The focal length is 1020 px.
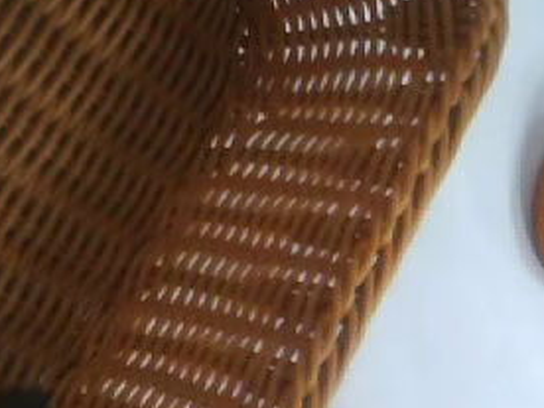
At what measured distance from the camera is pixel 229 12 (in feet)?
1.116

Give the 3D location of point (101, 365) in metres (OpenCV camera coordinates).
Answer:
(-0.051, 0.049, 0.308)

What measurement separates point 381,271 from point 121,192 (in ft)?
0.337

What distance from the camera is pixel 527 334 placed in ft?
1.532

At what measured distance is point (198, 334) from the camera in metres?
0.283

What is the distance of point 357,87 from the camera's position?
0.295m

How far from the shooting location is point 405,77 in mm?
281

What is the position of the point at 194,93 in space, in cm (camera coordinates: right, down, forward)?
(-2.5, -3.6, 33.3)

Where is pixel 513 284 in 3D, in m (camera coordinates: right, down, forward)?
(0.110, 0.037, 0.458)

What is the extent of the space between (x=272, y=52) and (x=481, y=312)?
0.176 m

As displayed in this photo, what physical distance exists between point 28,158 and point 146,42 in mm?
53

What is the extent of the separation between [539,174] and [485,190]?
0.038 metres

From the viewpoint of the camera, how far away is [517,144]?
454 mm

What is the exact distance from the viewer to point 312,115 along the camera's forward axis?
30.4 cm

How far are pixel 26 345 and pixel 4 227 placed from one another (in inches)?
1.40

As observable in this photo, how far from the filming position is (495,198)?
44.7 centimetres

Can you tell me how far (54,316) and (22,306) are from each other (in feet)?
0.034

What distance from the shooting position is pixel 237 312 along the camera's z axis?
0.275 m
